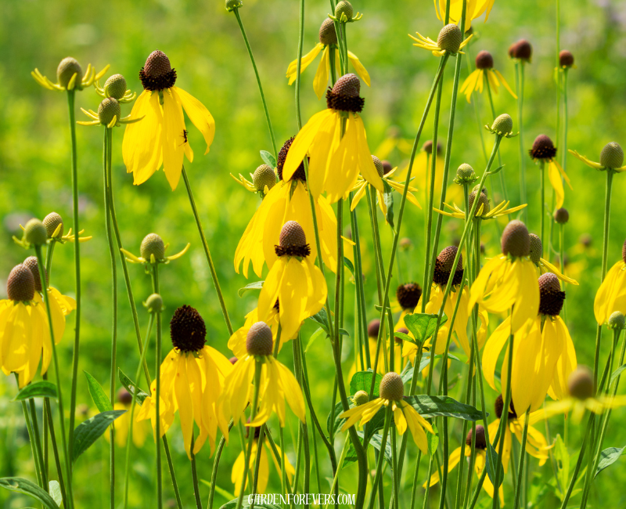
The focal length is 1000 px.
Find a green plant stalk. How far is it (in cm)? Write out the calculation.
Position in the image: (77, 296)
Endpoints: (70, 506), (73, 92)
Apparent size = sqrt((73 - 70)^2 + (506 - 92)^2) = 414 px
Actual size: about 18.2 cm
Depth = focal length * actual size / apparent size = 1000 * 18.2 / 414 = 44.0 cm
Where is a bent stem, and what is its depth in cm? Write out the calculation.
Position in the image: (207, 251)
Endpoints: (182, 167), (231, 334)
Apparent size = sqrt((231 - 182)^2 + (334 - 167)^2) = 174 px
Actual size: about 8.8 cm
Depth = focal length * actual size / apparent size = 1000 * 8.8 / 174 = 50.6 cm
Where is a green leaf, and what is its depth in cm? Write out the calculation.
Position in the image: (443, 407)
Endpoints: (404, 400), (488, 414)
Apparent size = sqrt((488 - 404)^2 + (414 - 400)^2) = 85 px
Actual size: about 4.1 cm
Depth = focal length * actual size / apparent size = 1000 * 4.1 / 85 = 48.2 cm
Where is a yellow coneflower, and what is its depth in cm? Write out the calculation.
Position in the image: (189, 382)
Endpoints: (189, 457), (191, 307)
Apparent size = sqrt((191 - 189)^2 + (457 - 307)^2) = 150 px
Actual size: about 7.3 cm
Depth = focal length * actual size / apparent size = 1000 * 7.3 / 150 = 48.7 cm
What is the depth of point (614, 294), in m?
0.529
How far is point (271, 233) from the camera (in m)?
0.502
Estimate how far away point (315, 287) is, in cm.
46.8
